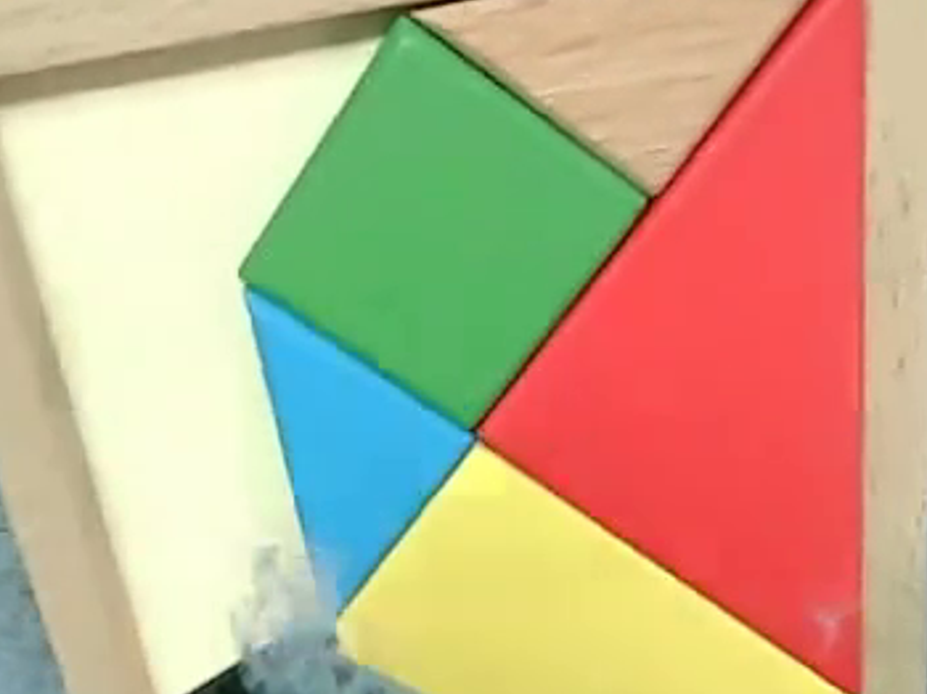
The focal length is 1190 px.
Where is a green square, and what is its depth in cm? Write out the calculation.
Location: (446, 231)
Edges: (357, 355), (524, 104)
Span in pixels = sqrt((524 - 357)^2 + (355 - 104)^2) = 301 px
Physical span: about 3.4 cm
Distance from the camera = focal length * physical span / span in pixels = 1190 * 3.4 / 301 = 13.4 cm
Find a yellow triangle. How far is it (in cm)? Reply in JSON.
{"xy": [578, 629], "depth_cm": 16.0}
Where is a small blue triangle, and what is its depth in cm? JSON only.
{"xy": [353, 443], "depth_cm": 15.0}
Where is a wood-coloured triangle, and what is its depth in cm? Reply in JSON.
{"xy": [658, 33], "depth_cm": 13.0}
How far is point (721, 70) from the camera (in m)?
0.13
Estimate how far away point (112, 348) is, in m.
0.15
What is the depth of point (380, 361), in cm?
14.5
